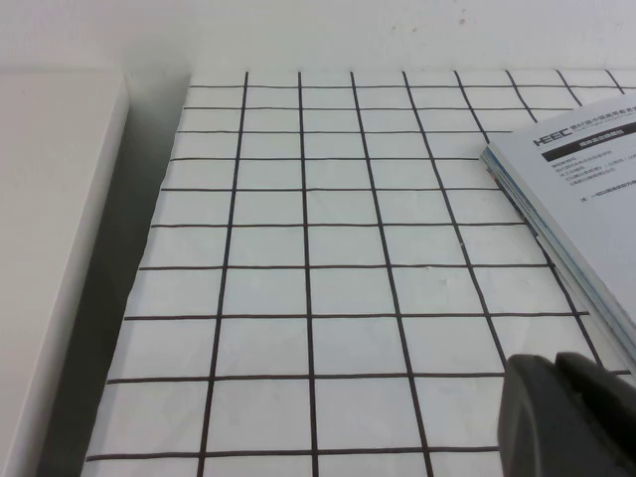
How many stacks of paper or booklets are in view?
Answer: Just one
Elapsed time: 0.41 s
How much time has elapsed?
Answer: The elapsed time is 0.41 s.
Give me the range from the camera to the spot at pixel column 509, row 460.
Answer: 10.7 centimeters
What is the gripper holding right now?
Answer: It doesn't appear to be holding anything.
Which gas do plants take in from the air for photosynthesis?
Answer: Carbon dioxide
Which is nearer to the camera, would you say: the spot at pixel column 224, row 423 or the book at column 586, row 189?
Answer: the spot at pixel column 224, row 423
What margin of depth does the spot at pixel column 397, row 205 have over the spot at pixel column 634, row 351?
Answer: 10.3 centimeters
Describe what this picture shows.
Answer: A white surface with a grid of black lines has a printed paper item at its right, a pale raised edge at its left and a dark gripper part at the lower right.
Estimate how far the book at column 586, row 189 lies from the spot at pixel column 397, row 205 in the physical scene.
Answer: 12.8 centimeters
